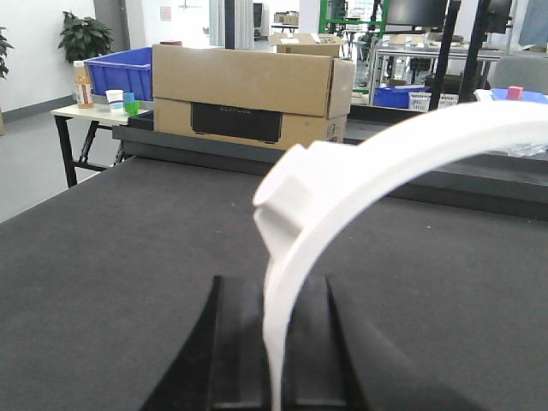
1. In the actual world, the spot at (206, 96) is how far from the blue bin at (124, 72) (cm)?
Roughly 87.8 centimetres in a straight line.
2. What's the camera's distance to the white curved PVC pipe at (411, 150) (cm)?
The white curved PVC pipe at (411, 150) sits about 8.3 centimetres away.
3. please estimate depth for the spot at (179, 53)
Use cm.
About 102.4 centimetres from the camera.
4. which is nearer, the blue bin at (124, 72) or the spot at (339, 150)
The nearer one is the spot at (339, 150).
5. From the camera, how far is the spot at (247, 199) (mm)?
Depth: 929 millimetres.
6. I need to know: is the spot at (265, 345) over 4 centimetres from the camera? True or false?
True.
